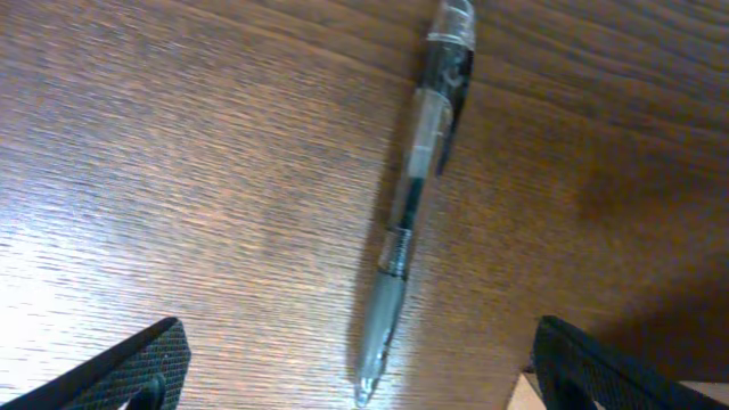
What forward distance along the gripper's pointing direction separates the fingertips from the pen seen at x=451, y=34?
About 3.7 centimeters.
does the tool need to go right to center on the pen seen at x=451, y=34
yes
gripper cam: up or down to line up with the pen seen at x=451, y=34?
The gripper should go up.
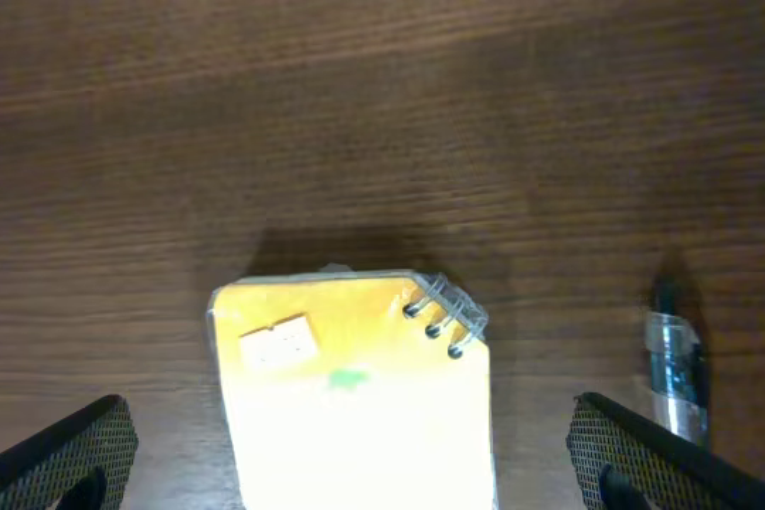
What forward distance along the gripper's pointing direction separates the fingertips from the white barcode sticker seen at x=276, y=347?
About 3.9 centimeters.
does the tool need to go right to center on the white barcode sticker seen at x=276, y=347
no
